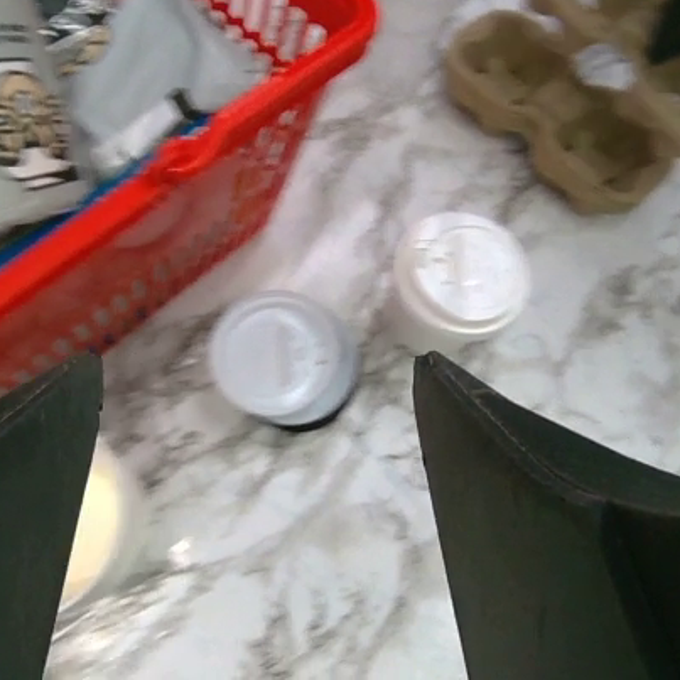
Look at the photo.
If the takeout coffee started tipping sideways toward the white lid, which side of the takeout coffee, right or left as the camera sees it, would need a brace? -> Left.
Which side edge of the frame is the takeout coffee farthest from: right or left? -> Left.
